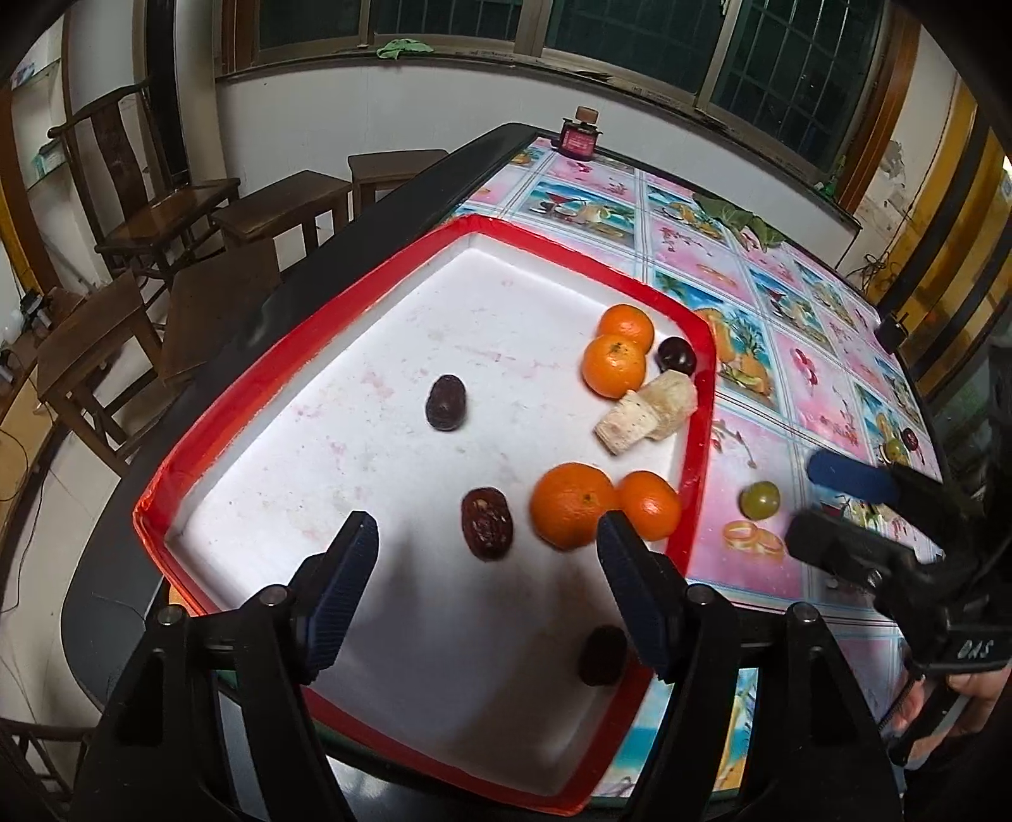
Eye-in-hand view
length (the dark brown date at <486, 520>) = 1.1 inches.
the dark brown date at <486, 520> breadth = 0.8 inches.
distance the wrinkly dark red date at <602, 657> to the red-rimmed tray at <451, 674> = 2.3 inches.
